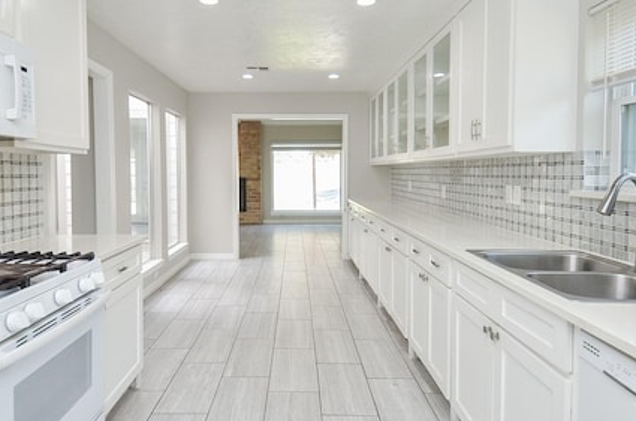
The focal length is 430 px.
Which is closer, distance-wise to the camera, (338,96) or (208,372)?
(208,372)

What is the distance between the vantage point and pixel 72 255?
5.83 ft

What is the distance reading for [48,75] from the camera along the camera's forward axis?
1.96 m

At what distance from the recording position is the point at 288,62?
443cm

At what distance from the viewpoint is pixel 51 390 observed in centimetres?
148

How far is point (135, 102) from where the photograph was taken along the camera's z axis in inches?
180

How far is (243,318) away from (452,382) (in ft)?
6.87

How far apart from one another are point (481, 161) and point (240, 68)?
2739 millimetres

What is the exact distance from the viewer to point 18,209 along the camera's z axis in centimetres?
228

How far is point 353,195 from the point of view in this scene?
247 inches

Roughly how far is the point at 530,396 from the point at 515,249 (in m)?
0.84

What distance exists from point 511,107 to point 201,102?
4771 millimetres

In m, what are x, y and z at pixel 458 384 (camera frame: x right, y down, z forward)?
(0.66, 0.82, 2.12)

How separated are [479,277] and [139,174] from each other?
13.1 feet

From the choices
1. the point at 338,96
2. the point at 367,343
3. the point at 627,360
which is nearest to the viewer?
the point at 627,360

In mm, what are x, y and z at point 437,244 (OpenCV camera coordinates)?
(624, 179, 2332)

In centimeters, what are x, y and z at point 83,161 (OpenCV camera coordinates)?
(-211, -44, 373)

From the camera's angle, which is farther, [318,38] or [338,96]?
[338,96]

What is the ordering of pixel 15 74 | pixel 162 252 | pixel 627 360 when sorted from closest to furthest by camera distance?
pixel 627 360, pixel 15 74, pixel 162 252

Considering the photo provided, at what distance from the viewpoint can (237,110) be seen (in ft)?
20.0

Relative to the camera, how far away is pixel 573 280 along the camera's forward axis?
1846 millimetres

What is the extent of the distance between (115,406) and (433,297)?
6.08 feet

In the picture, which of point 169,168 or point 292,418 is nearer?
point 292,418
